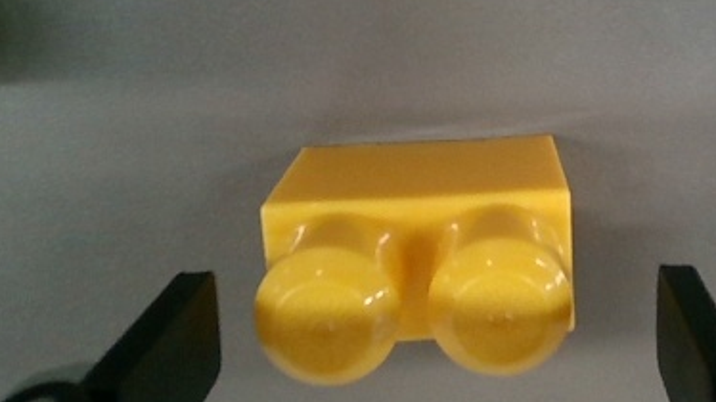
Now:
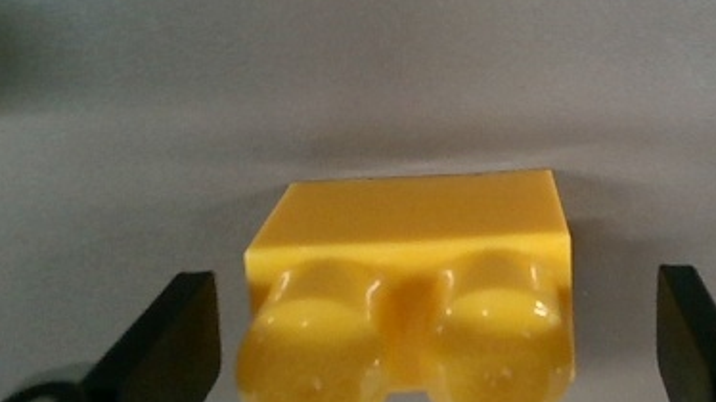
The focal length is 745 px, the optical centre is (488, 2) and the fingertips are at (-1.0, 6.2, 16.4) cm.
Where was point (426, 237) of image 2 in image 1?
[433, 194]
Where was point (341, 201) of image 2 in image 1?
[351, 163]
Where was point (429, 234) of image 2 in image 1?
[436, 191]
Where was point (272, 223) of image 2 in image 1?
[286, 181]
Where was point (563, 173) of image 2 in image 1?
[564, 138]
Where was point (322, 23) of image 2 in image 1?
out of view
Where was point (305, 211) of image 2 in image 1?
[317, 171]
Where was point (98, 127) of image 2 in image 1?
[118, 93]
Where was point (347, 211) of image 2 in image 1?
[357, 171]
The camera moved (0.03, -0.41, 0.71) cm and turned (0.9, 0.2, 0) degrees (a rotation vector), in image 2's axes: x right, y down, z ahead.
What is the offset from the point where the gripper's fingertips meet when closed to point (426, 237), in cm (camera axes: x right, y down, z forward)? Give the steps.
Same point in image 1: (433, 194)
Lens distortion: small
Without the rotation = (433, 194) rotated by (-0.9, -0.2, 0) degrees = (430, 207)
Disparity in y = 207 − 237 = -30 px
Pixels from centre = 207 − 2 = 205 px
Depth = (focal length × move down − pixels from centre × move ahead) / disparity = (745 × (-0.41) − 205 × 0.71) / (-30) = (-305.45 − 145.55) / (-30) = -451 / (-30) = 15.0 cm
Right of the camera = (x − centre x) × depth / focal length = (426 − 488) × 15.0 / 745 = -1.2 cm
Down from the camera = (y − centre y) × depth / focal length = (237 − 2) × 15.0 / 745 = 4.7 cm
Offset = (right, down, depth) − fingertips = (-1.2, 4.7, 15.0) − (-1.0, 6.2, 16.4) = (-0.2, -1.5, -1.4) cm
Between the fingers? maybe
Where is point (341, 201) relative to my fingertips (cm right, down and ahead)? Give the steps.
Same point in image 1: (351, 163)
Lens distortion: small
Without the rotation = (351, 163) rotated by (-0.9, -0.2, 0) degrees = (348, 175)
Disparity in y = 175 − 201 = -26 px
Pixels from centre = 175 − 2 = 173 px
Depth = (focal length × move down − pixels from centre × move ahead) / disparity = (745 × (-0.41) − 173 × 0.71) / (-26) = (-305.45 − 122.83) / (-26) = -428.28 / (-26) = 16.5 cm
Right of the camera = (x − centre x) × depth / focal length = (341 − 488) × 16.5 / 745 = -3.3 cm
Down from the camera = (y − centre y) × depth / focal length = (201 − 2) × 16.5 / 745 = 4.4 cm
Offset = (right, down, depth) − fingertips = (-3.3, 4.4, 16.5) − (-1.0, 6.2, 16.4) = (-2.3, -1.8, 0.1) cm
Between the fingers? no
